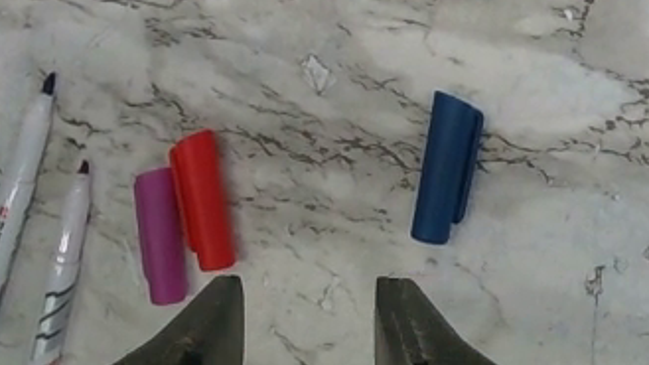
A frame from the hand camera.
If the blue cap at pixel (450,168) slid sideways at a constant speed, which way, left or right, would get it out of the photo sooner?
Right.
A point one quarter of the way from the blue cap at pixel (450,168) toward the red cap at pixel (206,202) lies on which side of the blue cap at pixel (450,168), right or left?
Left.
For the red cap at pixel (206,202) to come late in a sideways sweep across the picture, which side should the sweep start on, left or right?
Right.
